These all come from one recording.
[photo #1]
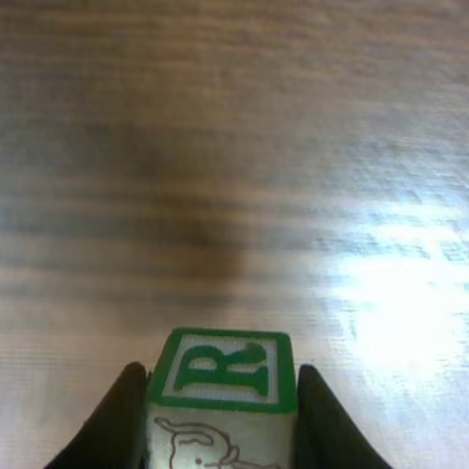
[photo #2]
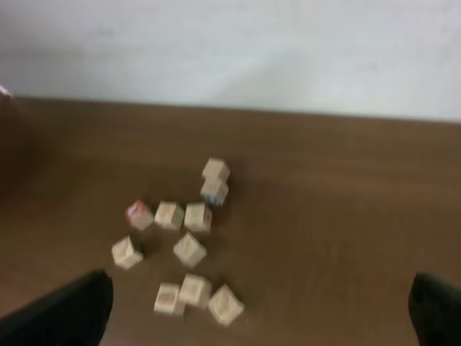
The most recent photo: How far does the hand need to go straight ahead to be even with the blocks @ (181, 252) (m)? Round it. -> 0.28 m from the fingertips.
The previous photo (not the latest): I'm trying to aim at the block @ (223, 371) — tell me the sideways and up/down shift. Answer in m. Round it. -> 0.00 m to the right and 0.01 m up, then it's aligned.
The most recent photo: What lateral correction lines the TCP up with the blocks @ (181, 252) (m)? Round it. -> About 0.11 m to the left, I think.
